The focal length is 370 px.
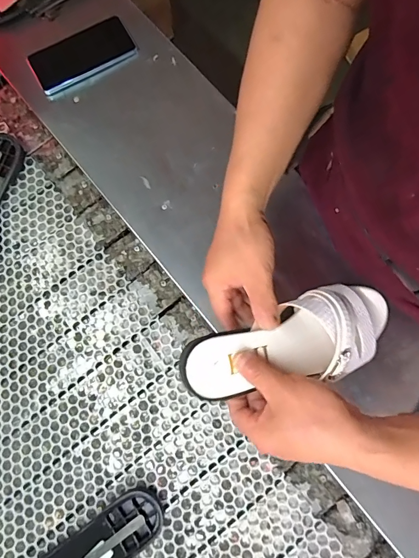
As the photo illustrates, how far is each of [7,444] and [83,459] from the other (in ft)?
0.344

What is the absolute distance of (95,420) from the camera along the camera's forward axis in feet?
1.581

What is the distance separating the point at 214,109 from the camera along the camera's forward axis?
22.12 inches

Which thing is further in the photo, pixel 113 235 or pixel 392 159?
pixel 113 235

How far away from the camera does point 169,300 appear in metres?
0.519

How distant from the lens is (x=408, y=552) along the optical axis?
424 mm

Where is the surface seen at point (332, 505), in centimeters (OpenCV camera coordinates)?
(15.3, 28.5, 46.5)

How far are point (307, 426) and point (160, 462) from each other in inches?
9.84

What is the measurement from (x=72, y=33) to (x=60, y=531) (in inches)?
28.54

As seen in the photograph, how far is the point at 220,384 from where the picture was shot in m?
0.344

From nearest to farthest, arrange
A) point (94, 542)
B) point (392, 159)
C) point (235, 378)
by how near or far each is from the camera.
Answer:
point (392, 159) → point (235, 378) → point (94, 542)

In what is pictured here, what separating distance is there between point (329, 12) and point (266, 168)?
133mm

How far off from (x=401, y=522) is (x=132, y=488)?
32.6cm

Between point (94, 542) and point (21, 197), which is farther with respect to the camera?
point (21, 197)

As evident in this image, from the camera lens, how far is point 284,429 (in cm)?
31.3

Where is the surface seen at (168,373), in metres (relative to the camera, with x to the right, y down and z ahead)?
(-0.058, 0.129, 0.495)

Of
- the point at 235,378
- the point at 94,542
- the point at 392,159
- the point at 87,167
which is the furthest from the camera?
the point at 87,167

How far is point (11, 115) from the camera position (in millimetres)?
586

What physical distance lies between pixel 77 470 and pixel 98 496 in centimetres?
4.2

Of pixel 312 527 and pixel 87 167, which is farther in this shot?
pixel 87 167

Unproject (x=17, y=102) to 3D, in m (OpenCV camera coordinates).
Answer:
(-0.317, -0.289, 0.590)

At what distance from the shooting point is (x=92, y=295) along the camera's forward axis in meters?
0.520

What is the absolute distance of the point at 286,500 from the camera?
0.466 metres
